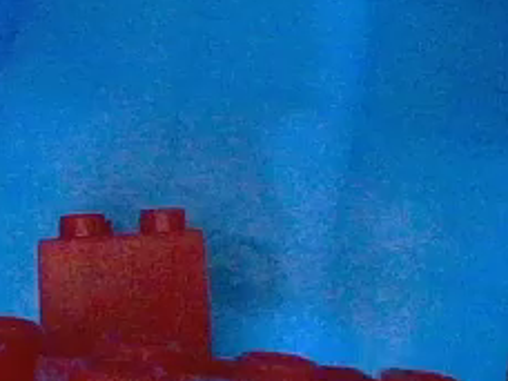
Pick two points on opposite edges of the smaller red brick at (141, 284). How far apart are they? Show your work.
Physical size ≈ 3.0 cm
Opposite edges: (38, 284), (208, 284)
Size in the image = 208 - 38 = 170 px
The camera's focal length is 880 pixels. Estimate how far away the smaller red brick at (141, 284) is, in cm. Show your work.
Distance from the camera = focal length · physical size / size in the image = 880 · 3.0 / 170 = 15.5 cm
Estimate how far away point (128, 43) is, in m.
0.206
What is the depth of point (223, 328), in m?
0.190
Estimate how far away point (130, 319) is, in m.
0.156
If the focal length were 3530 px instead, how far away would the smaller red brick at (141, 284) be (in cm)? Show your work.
Distance from the camera = focal length · physical size / size in the image = 3530 · 3.0 / 170 = 62.3 cm
